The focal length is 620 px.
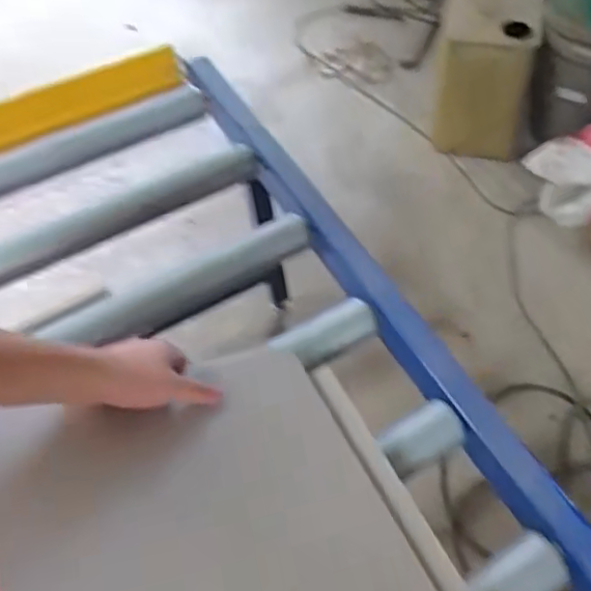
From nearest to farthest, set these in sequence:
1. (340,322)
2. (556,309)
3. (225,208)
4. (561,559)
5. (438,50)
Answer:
(561,559)
(340,322)
(556,309)
(225,208)
(438,50)

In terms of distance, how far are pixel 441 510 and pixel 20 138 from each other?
1.06 meters

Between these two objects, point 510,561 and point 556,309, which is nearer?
point 510,561

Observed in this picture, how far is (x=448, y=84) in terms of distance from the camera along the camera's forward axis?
59.26 inches

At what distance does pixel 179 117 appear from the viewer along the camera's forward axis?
107.2cm

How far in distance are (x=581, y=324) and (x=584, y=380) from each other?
0.13m

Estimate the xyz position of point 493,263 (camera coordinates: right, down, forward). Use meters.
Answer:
(0.468, -0.075, 1.429)

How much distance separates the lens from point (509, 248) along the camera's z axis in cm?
143.4

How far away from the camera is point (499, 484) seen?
66.3 centimetres

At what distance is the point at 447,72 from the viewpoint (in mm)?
1463

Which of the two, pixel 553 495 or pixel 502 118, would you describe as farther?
pixel 502 118

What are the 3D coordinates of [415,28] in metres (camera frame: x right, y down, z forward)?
(0.393, -0.871, 1.994)

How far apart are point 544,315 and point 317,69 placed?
3.741 ft

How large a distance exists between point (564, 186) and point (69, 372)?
1.16 m

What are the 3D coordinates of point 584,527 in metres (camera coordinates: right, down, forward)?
(0.299, 0.240, 0.619)

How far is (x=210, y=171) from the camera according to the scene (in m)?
0.95

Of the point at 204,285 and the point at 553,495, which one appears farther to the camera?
the point at 204,285

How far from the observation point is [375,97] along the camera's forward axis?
205.6 cm

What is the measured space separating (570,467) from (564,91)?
959 mm

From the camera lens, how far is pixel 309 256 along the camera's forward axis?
4.451ft

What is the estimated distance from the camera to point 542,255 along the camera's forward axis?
139.8 cm

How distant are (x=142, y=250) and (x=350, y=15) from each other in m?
1.10

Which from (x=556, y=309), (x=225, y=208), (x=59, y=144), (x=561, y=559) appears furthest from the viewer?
(x=225, y=208)
